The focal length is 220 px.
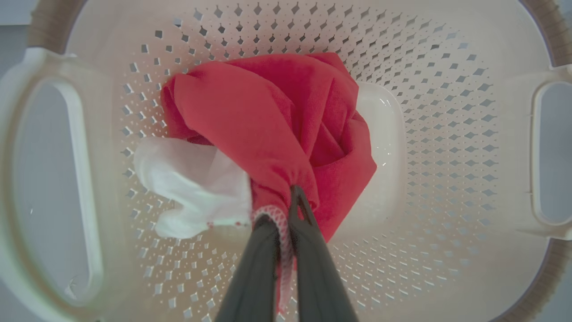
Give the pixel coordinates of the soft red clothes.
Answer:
(268, 112)

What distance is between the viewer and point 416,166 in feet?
0.668

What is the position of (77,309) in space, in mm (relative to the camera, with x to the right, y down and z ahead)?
(-116, 75, 113)

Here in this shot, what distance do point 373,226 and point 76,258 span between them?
0.797 feet

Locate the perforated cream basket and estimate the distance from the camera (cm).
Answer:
[424, 89], 17.9 cm

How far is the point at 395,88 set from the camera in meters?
0.197

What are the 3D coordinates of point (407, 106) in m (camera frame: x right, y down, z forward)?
(0.109, -0.061, 0.195)

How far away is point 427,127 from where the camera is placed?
0.188 meters

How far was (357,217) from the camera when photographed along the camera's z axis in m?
0.229

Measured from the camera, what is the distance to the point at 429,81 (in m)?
0.174

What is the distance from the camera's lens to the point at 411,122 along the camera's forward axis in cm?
19.6

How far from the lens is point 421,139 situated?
0.638 feet

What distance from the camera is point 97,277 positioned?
125 millimetres
